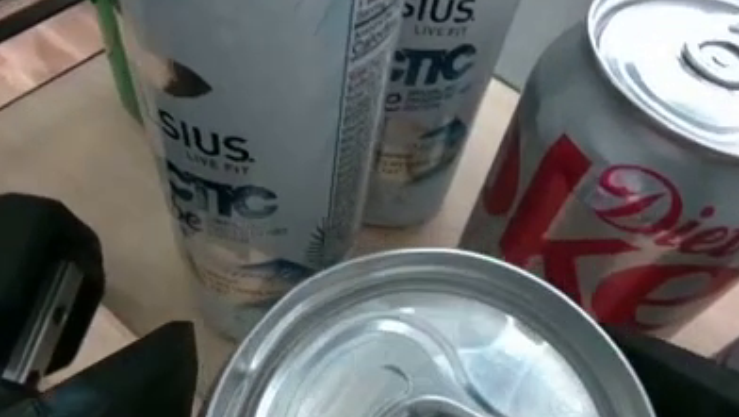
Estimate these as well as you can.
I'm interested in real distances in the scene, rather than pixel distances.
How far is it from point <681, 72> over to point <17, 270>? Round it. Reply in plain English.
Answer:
6 in or so.
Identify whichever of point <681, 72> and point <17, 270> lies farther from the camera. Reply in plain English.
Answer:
My answer is point <17, 270>.
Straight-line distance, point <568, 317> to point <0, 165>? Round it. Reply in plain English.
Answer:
Close to 9 in.
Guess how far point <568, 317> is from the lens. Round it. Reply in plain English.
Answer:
3 in.
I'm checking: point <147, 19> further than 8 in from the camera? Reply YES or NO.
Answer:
NO
